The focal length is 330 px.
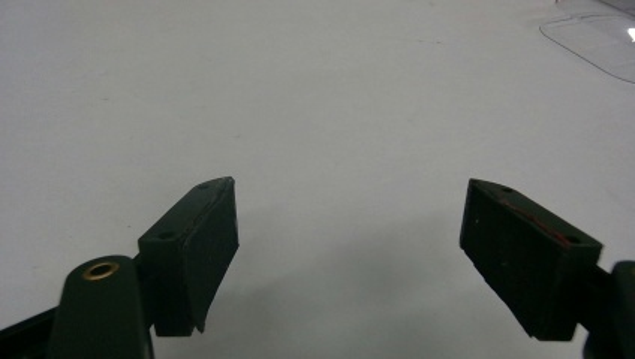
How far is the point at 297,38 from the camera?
0.299m

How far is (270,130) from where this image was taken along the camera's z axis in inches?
8.48

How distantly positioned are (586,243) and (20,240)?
206mm

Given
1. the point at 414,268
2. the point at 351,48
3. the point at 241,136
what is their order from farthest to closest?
1. the point at 351,48
2. the point at 241,136
3. the point at 414,268

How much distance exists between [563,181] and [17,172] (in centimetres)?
31.2

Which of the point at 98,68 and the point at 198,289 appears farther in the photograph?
the point at 98,68

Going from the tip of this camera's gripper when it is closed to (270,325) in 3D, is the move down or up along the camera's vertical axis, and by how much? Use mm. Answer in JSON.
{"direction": "down", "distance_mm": 55}

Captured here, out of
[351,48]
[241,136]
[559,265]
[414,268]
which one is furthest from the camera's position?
[351,48]

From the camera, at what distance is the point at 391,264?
0.159 meters

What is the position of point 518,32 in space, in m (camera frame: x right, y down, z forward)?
(0.207, -0.150, 0.328)

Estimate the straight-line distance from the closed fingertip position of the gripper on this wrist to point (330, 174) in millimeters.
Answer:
83

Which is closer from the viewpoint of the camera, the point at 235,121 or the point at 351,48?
the point at 235,121

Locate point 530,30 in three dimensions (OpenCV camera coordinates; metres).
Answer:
(0.223, -0.154, 0.333)

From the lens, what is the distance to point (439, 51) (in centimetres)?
29.6

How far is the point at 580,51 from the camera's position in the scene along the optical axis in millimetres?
308

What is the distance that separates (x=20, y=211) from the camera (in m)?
0.156

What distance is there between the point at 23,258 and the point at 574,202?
283 mm

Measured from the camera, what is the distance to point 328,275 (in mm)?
153

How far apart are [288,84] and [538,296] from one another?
217mm

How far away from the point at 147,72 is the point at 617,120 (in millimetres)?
355

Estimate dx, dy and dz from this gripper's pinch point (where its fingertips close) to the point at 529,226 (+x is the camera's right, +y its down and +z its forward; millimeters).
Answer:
(39, 4, -38)

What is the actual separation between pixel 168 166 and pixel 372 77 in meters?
0.170

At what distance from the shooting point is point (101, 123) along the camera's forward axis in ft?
0.665

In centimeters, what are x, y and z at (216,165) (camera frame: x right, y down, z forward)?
(-5.9, -0.8, 19.2)

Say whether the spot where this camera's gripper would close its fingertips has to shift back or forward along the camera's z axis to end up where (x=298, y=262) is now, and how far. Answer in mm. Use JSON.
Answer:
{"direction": "forward", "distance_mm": 44}

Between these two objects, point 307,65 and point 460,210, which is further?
point 307,65

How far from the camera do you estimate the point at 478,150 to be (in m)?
0.213
